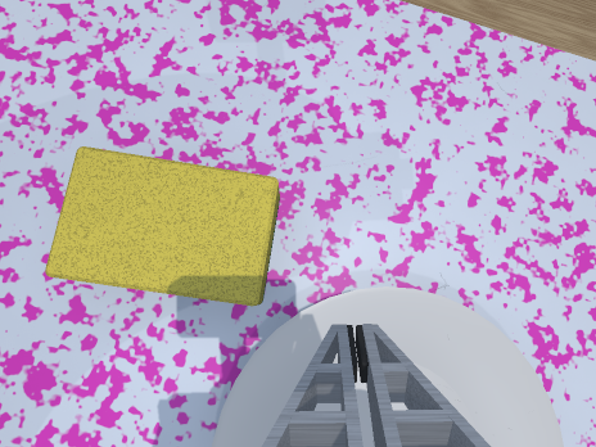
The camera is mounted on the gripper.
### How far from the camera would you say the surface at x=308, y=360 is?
20.9 cm

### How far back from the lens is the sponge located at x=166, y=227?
19.9 cm

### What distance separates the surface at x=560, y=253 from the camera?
23.6 cm

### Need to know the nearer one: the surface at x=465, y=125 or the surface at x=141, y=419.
the surface at x=141, y=419

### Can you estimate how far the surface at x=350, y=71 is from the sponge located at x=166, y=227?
16.5 cm

